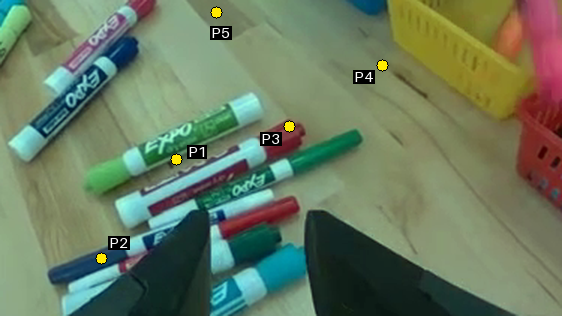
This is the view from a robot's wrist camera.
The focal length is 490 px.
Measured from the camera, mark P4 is 344 mm away.
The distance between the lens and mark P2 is 266 mm.
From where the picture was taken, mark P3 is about 301 mm away.
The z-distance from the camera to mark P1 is 309 mm.
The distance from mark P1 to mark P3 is 76 mm.
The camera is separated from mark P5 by 383 mm.
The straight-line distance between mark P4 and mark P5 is 137 mm.
